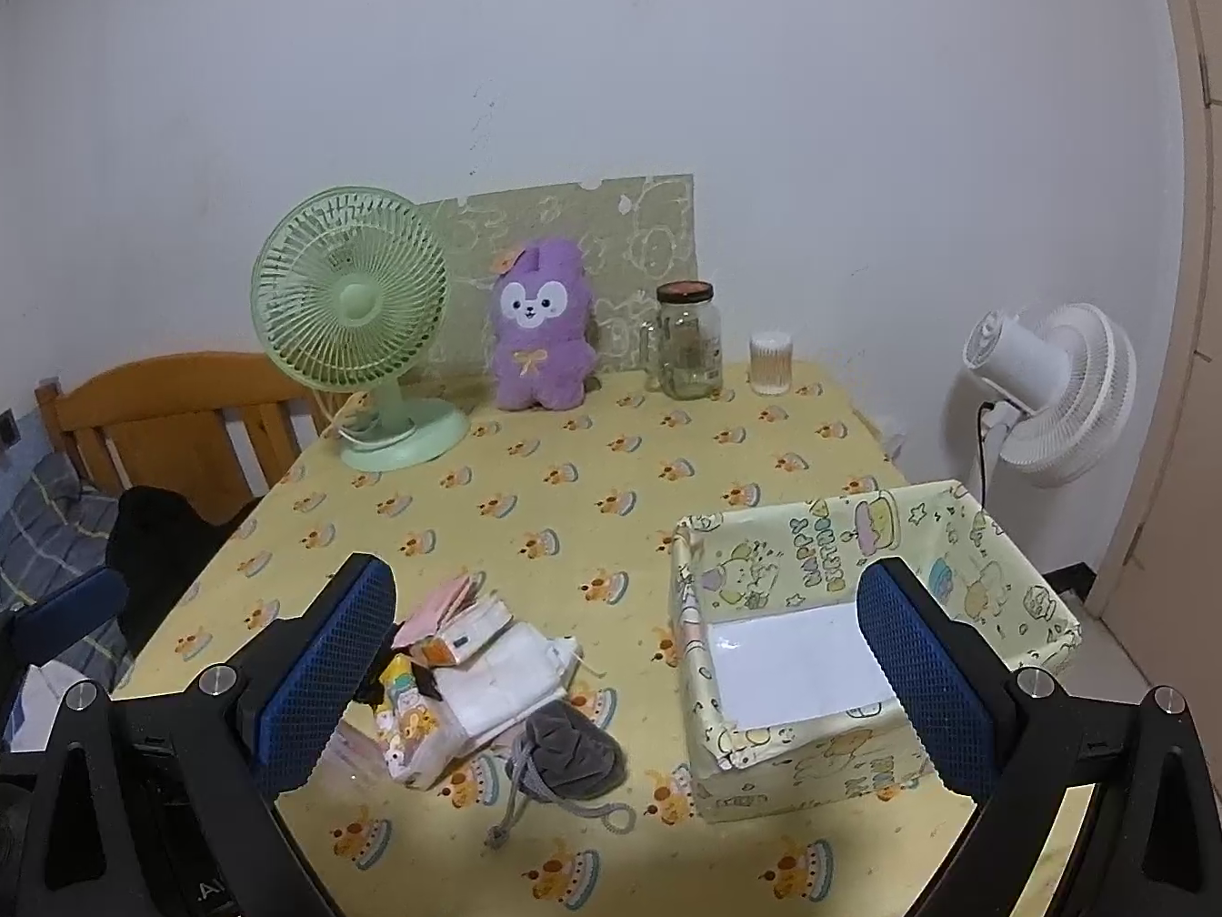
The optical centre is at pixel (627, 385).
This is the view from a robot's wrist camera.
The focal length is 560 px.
Q: What are the coordinates, in centimetres, of the grey drawstring pouch in a camera-centered frame with axes x right, y down, z forward?
A: (-2.9, 17.5, 23.5)
Q: With axes x right, y down, z forward, give the vector in centimetres that goes from the camera to the purple plush.
A: (-10.7, -12.6, 70.6)
